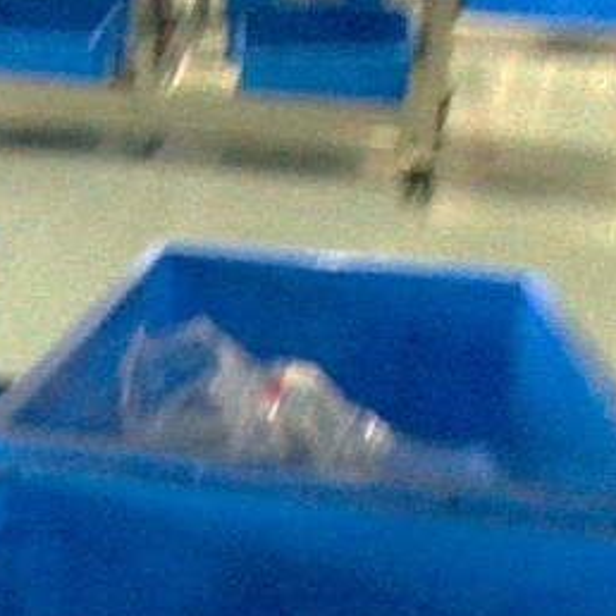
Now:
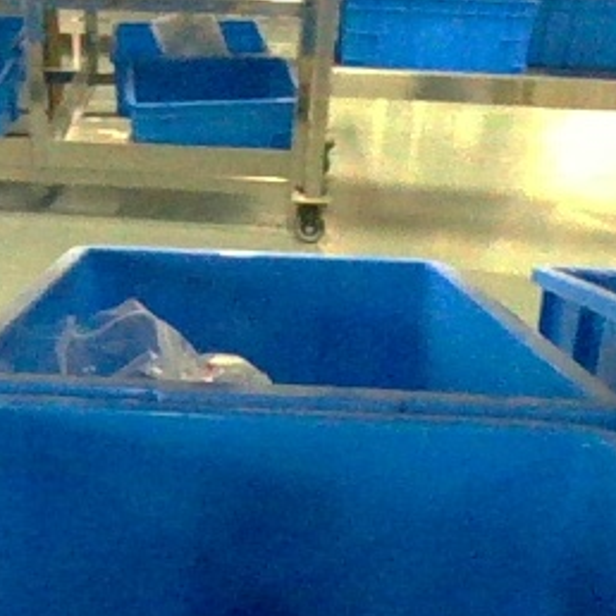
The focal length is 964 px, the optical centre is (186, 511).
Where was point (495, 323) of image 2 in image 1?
[581, 380]
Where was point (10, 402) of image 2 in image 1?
[49, 468]
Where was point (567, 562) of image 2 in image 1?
out of view
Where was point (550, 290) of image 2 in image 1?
out of view
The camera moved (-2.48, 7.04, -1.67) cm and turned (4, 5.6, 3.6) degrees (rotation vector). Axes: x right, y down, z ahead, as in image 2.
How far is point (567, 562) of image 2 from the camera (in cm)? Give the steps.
In image 1: out of view, so can't triangulate
Estimated depth ~ 45.4 cm
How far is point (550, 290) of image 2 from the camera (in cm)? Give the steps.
In image 1: out of view, so can't triangulate
Estimated depth ~ 84.8 cm
